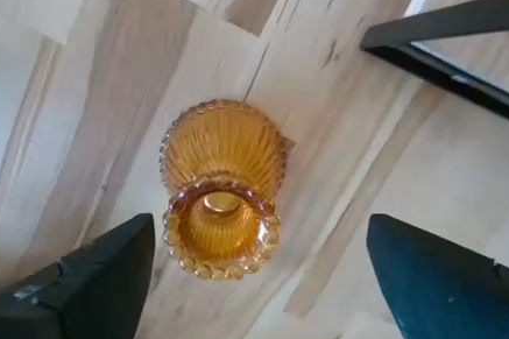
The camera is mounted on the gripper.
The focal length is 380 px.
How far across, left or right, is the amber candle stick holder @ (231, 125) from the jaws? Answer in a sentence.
The side-to-side move that centers the gripper on the amber candle stick holder @ (231, 125) is 0.9 cm to the left.

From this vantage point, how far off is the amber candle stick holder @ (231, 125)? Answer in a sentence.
Relative to the camera, the amber candle stick holder @ (231, 125) sits at a depth of 19.1 cm.

